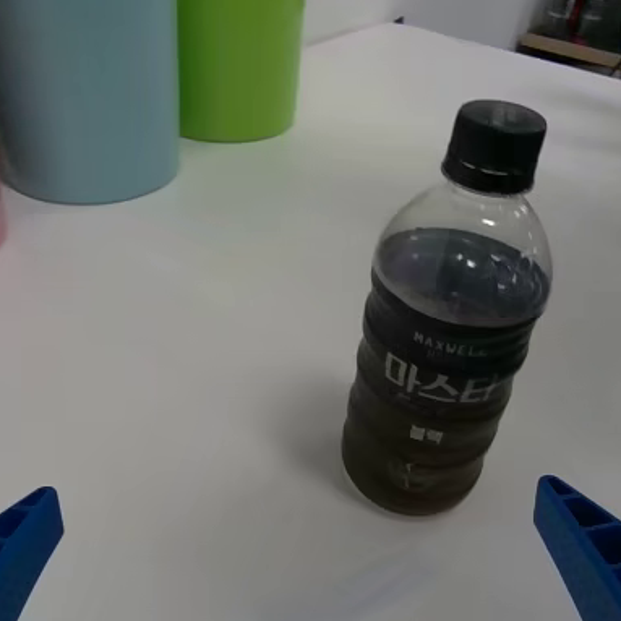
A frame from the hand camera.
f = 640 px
To pick up the bottle, how wide is it across, in cm? 6.3 cm
From this vantage point, how far off is the bottle, in cm? 23.1 cm
